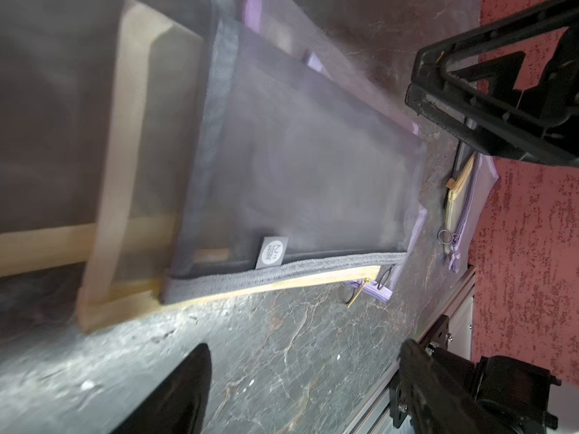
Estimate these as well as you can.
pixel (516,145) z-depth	0.103 m
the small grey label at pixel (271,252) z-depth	0.164 m
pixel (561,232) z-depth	0.442 m
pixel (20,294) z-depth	0.102 m
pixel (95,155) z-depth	0.111 m
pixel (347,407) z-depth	0.261 m
